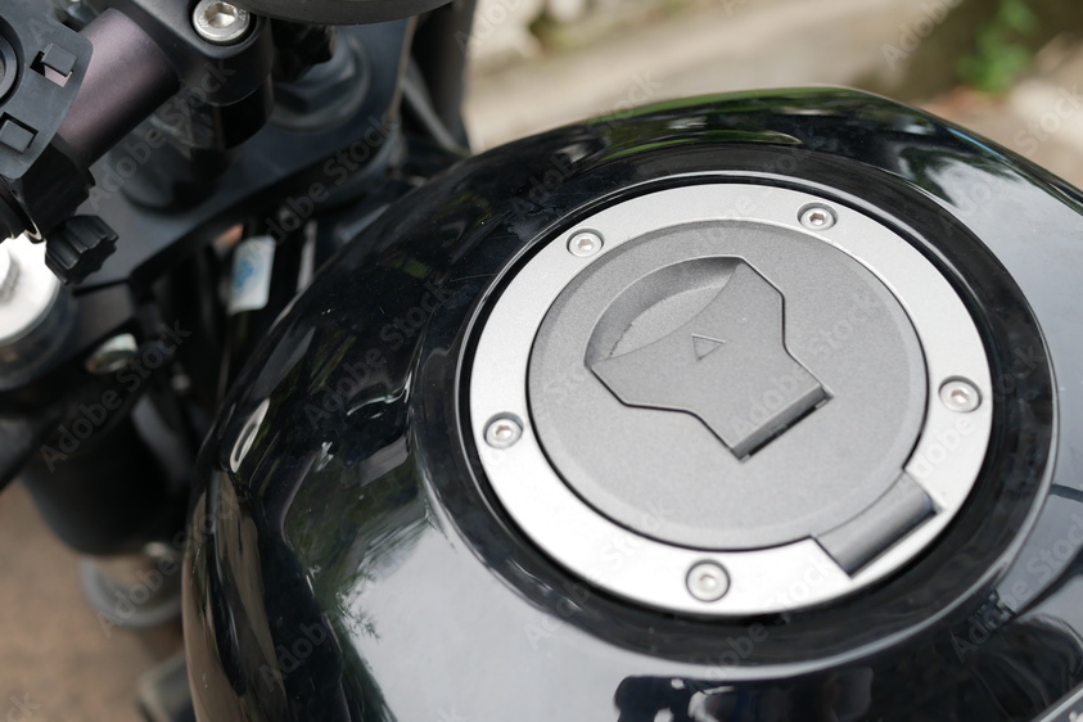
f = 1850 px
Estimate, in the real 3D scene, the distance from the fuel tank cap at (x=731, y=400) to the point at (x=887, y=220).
About 0.063 meters
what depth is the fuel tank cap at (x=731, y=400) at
About 0.407 meters
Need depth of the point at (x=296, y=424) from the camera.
About 0.437 meters
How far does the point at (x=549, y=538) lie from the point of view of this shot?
About 0.398 meters
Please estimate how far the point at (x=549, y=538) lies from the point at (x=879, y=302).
About 0.093 meters
